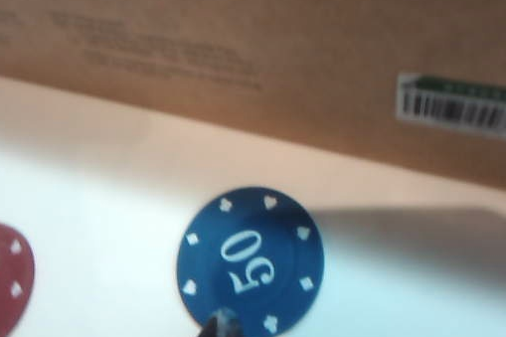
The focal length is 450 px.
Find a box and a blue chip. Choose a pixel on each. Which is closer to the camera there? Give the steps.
Box: pixel (293, 25), depth ≈ 8.2 cm
Blue chip: pixel (252, 251), depth ≈ 11.6 cm
Compare the depths: 8.2 < 11.6
Closer: box
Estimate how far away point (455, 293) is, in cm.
10.3
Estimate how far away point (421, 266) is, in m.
0.107
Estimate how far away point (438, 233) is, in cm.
10.9
